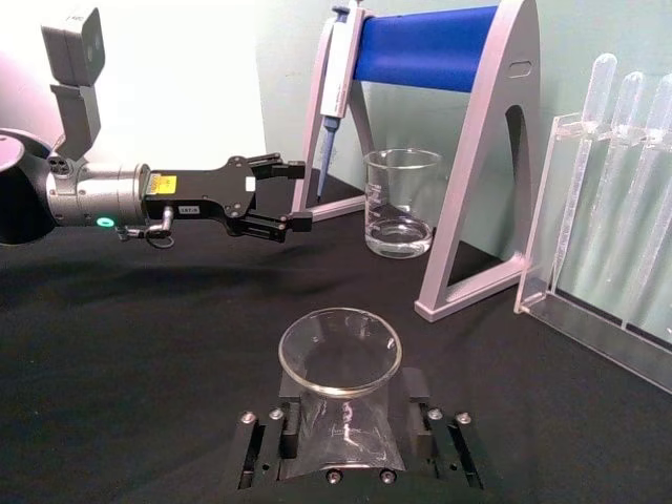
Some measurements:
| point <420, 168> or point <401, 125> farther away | point <401, 125> |
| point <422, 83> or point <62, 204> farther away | point <422, 83> |
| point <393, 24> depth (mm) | 431 |
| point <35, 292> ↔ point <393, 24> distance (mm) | 495 |
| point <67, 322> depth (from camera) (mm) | 412 |
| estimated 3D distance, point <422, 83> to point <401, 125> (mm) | 202 |
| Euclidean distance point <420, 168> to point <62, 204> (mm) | 349 |
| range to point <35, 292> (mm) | 467 |
